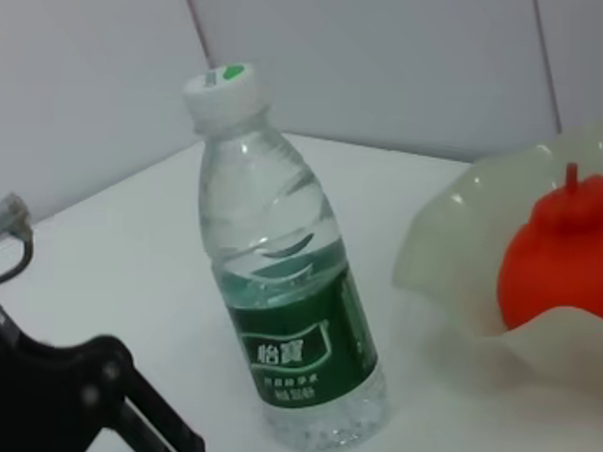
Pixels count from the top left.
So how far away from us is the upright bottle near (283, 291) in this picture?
The distance between the lens and the upright bottle near (283, 291) is 451 millimeters.
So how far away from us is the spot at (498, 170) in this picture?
The distance between the lens and the spot at (498, 170) is 578 millimeters.
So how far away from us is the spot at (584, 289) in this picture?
The distance between the lens and the spot at (584, 289) is 472 millimeters.
